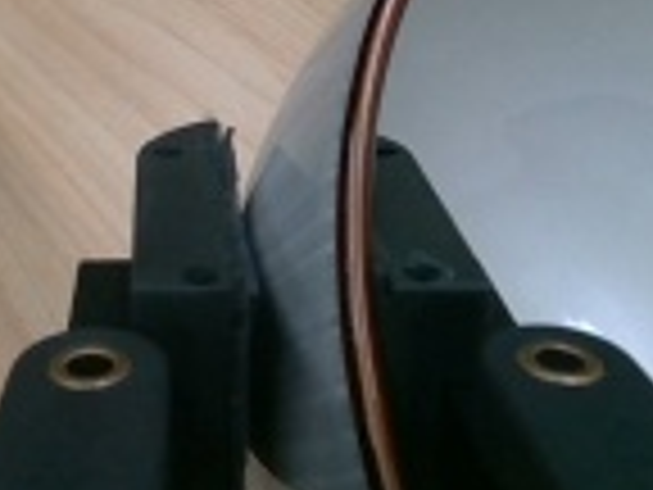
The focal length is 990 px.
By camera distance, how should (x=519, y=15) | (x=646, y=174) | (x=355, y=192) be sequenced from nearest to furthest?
1. (x=355, y=192)
2. (x=519, y=15)
3. (x=646, y=174)

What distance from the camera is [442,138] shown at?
157 millimetres

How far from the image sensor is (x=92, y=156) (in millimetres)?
259

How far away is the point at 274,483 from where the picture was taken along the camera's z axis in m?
0.088

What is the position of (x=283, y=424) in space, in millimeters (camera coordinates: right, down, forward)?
(-4, 15, 85)

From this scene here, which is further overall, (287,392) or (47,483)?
(287,392)

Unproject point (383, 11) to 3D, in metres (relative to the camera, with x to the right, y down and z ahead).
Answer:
(0.005, -0.021, 0.088)

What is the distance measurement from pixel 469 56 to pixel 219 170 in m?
0.066

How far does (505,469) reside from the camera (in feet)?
0.221

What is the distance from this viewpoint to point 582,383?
0.070 metres

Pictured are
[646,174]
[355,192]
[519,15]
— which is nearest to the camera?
[355,192]

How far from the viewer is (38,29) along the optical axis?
0.281m

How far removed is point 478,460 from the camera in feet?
0.242

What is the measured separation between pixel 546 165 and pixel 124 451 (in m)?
0.122

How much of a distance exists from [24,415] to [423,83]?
9.6cm

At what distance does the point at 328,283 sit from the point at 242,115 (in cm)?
20.0

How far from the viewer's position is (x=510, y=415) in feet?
0.220

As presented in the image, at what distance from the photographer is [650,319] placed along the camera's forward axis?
180 millimetres

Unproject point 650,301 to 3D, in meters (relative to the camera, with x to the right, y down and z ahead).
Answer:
(0.055, 0.009, 0.180)
